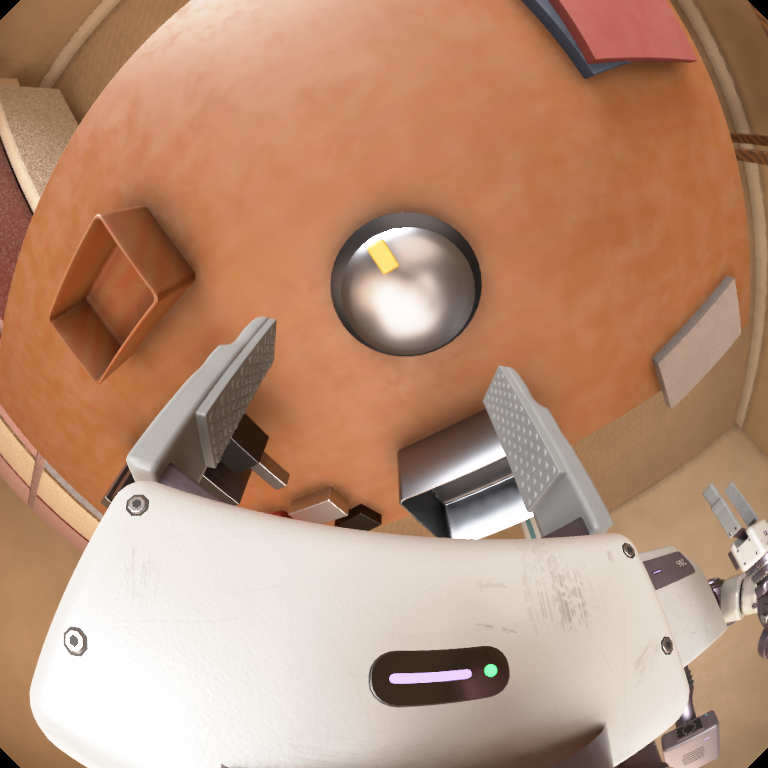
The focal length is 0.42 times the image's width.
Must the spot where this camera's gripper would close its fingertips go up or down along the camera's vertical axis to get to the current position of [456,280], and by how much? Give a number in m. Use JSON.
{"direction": "up", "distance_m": 0.081}

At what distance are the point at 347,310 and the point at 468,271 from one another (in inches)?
4.56

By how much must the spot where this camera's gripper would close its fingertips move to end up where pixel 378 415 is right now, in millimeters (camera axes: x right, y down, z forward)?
(-9, 50, 259)

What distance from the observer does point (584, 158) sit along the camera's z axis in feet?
0.752

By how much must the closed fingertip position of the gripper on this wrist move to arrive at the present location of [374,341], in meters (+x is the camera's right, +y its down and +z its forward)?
(-0.011, -0.031, 0.156)

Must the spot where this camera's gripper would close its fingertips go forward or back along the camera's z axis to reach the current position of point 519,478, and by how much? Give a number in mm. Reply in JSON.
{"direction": "back", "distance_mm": 36}

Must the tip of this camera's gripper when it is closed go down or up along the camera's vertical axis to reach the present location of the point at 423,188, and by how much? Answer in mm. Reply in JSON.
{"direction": "up", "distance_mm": 175}

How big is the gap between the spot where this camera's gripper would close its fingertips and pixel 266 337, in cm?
5.5

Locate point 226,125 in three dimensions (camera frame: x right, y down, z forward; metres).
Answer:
(-0.156, -0.256, 0.215)

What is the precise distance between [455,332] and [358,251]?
119mm

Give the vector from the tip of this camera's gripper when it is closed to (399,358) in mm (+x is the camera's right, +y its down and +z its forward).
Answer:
(16, -19, 215)

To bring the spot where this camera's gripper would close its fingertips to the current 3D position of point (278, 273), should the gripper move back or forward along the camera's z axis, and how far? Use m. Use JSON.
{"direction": "forward", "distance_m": 0.160}

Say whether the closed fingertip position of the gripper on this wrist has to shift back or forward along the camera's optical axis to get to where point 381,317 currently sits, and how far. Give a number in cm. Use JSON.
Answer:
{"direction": "forward", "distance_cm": 13.9}

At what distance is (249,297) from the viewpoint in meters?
0.318

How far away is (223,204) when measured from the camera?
261mm

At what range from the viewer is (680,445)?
63.47 inches

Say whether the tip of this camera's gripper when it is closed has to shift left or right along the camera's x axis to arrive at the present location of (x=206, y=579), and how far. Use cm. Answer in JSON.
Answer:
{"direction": "left", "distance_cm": 2.5}

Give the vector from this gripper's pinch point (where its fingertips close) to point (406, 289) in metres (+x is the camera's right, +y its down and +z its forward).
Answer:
(0.018, -0.072, 0.123)

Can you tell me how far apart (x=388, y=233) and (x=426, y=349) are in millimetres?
117

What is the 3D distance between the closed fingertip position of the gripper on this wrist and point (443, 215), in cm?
20.9
